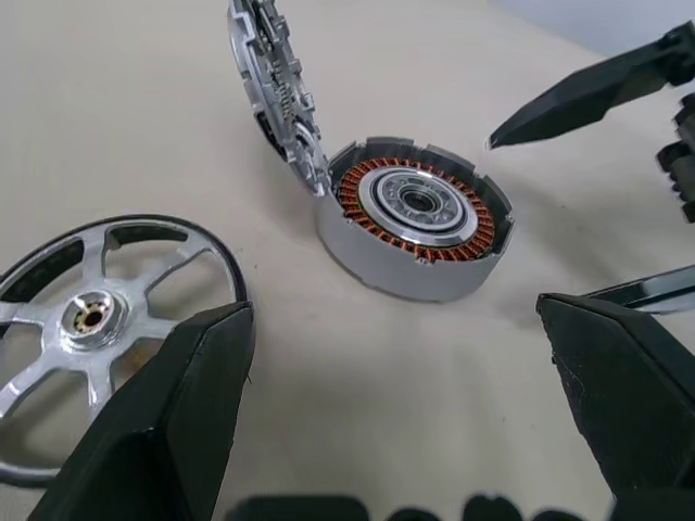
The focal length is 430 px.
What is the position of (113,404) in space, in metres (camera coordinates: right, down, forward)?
(-0.034, 0.021, 0.062)

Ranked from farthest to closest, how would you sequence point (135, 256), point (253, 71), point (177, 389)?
point (135, 256)
point (253, 71)
point (177, 389)

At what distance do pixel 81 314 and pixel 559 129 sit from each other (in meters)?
0.191

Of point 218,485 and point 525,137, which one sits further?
point 525,137

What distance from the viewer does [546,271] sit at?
0.727ft

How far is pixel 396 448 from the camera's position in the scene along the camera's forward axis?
0.137 meters

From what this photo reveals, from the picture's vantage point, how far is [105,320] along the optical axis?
0.347ft

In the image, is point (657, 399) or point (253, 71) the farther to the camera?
point (253, 71)

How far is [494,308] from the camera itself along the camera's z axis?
0.194 metres

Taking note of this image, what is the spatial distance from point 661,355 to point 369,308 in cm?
11.3

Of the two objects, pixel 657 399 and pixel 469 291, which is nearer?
pixel 657 399

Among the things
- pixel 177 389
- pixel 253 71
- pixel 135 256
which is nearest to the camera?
pixel 177 389

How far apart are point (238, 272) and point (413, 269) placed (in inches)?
2.66

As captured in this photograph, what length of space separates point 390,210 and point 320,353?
66 mm

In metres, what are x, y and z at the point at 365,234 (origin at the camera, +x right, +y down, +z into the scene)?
(0.006, -0.010, 0.159)

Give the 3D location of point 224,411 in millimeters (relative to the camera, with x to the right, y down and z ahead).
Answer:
(-23, 28, 81)

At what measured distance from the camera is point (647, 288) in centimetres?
15.5

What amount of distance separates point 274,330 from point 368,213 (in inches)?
2.40

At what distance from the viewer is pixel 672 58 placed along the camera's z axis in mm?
165

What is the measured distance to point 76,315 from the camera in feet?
0.357

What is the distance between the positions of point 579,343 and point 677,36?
6.01 inches

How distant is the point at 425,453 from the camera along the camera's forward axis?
5.48 inches

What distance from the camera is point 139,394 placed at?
6.3 cm
